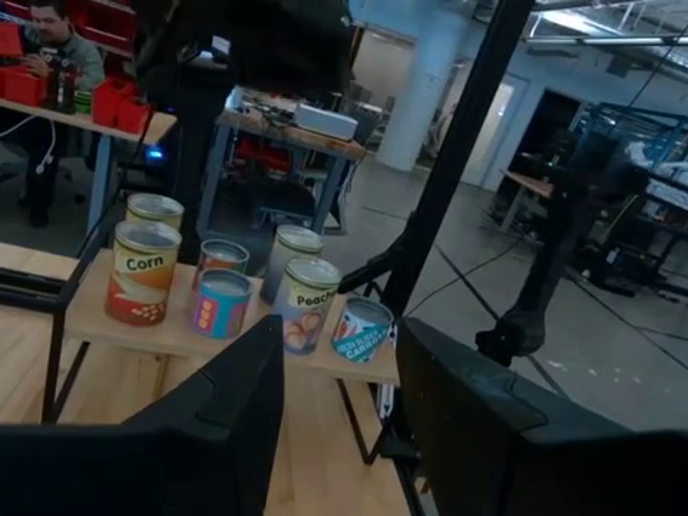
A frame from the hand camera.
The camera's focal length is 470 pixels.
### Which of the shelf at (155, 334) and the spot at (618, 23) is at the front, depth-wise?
The shelf at (155, 334).

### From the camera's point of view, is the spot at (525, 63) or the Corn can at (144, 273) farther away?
The spot at (525, 63).

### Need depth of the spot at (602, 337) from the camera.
Approx. 4019 mm.

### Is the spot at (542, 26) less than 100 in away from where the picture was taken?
No.

